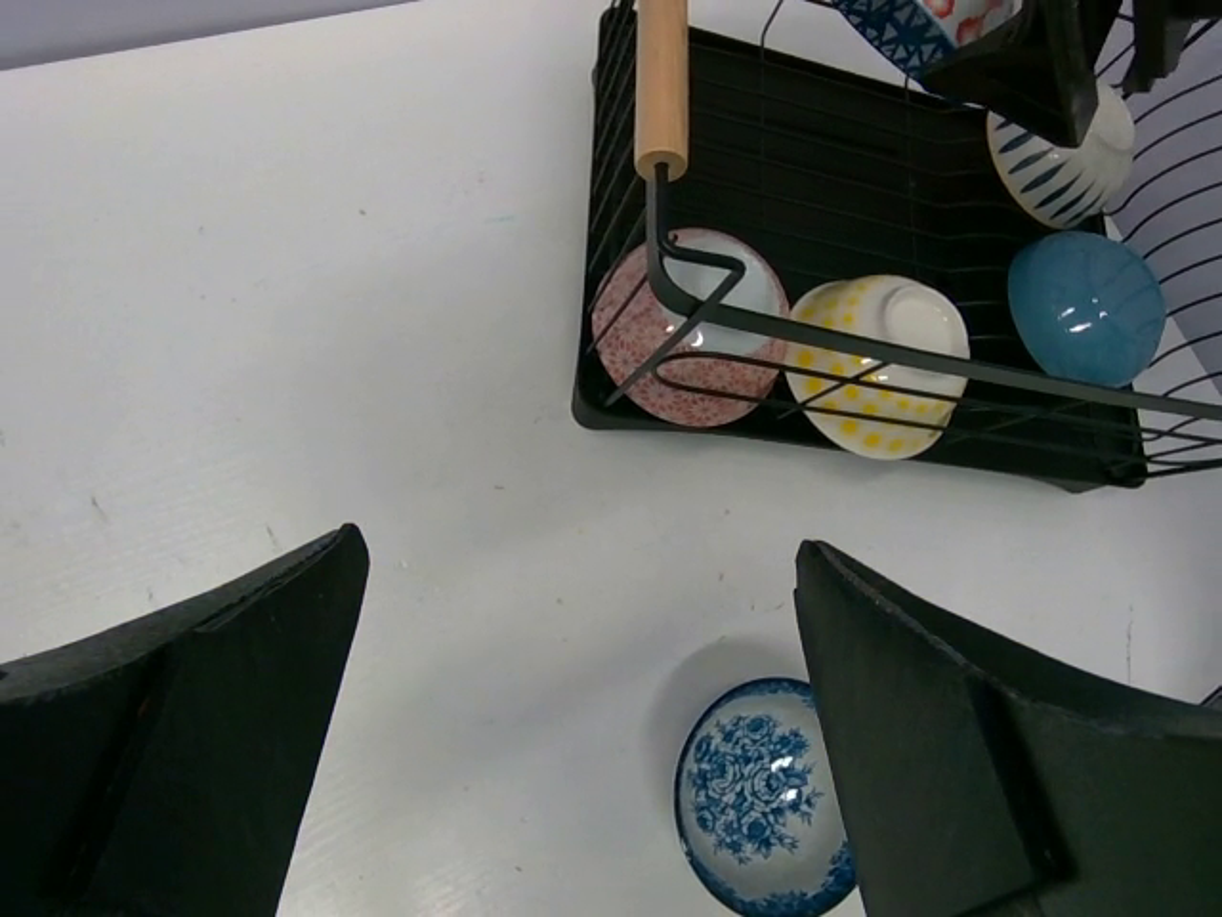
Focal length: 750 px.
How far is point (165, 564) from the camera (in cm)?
38.7
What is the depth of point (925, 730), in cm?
8.7
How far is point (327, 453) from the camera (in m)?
0.42
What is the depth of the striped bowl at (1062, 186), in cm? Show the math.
Real size ≈ 8.8 cm
Edge pixels: (1002, 178), (1132, 141)
Size in pixels = √((1132 - 1002)² + (178 - 141)²) = 135 px
Distance = focal length · real size / size in pixels = 750 · 8.8 / 135 = 48.9 cm
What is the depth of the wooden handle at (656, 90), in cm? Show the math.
Real size ≈ 1.8 cm
Edge pixels: (636, 90), (688, 90)
Size in pixels = 688 - 636 = 52 px
Distance = focal length · real size / size in pixels = 750 · 1.8 / 52 = 26.0 cm
